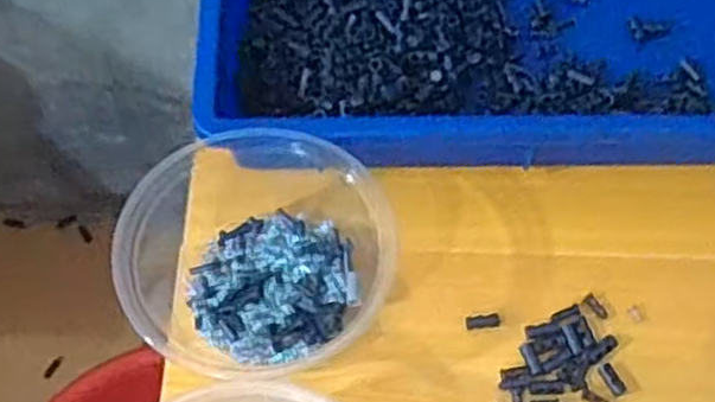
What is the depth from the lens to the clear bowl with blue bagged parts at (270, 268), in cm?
46.3
